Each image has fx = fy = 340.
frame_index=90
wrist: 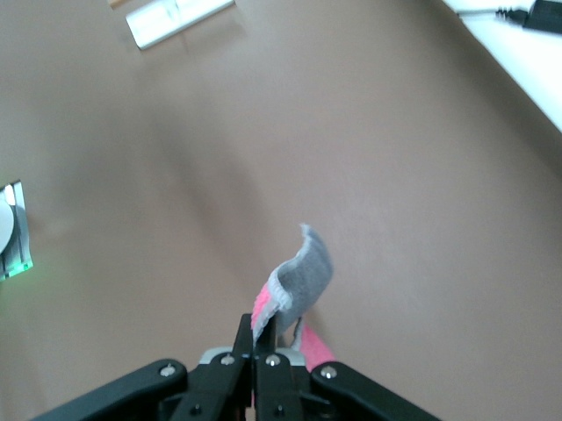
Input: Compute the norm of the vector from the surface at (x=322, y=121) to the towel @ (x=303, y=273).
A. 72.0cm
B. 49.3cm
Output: B
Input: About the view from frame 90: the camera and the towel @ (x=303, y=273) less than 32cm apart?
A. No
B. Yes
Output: B
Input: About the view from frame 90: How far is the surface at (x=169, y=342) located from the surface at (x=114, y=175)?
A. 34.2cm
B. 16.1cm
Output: A
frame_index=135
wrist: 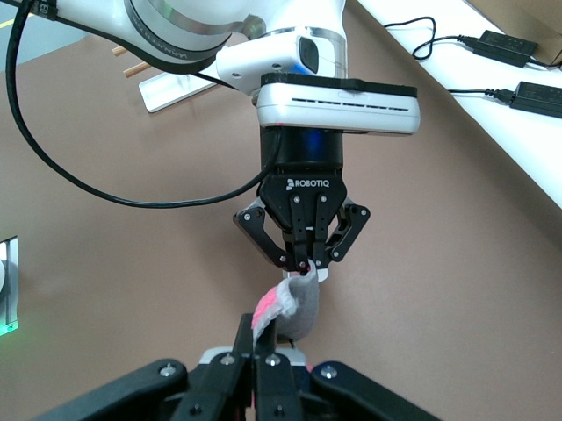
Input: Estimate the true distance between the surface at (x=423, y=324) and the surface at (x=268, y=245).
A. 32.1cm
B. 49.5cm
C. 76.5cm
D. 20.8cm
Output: A
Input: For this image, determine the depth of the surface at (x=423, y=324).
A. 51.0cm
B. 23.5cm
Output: A
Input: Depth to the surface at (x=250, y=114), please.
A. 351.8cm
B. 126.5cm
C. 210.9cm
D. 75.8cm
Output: D
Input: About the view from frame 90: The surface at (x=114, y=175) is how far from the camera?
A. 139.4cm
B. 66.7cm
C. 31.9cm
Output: B
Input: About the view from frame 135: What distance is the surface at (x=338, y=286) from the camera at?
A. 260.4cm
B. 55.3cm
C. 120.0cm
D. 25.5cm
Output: B
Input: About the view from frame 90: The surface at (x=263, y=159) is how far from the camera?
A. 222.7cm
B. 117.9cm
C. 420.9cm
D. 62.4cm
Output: D
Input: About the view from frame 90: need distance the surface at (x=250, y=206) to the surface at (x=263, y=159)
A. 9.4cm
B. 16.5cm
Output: A
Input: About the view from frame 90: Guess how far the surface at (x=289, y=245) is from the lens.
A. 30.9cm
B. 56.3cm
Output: B
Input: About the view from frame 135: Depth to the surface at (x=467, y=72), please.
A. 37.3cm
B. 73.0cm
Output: B
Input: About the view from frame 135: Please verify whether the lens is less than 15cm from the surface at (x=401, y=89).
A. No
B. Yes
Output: A
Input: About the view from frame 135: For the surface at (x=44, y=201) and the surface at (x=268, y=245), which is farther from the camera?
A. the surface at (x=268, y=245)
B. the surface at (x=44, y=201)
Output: B
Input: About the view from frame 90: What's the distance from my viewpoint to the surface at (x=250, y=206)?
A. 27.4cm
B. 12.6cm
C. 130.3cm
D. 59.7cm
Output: D
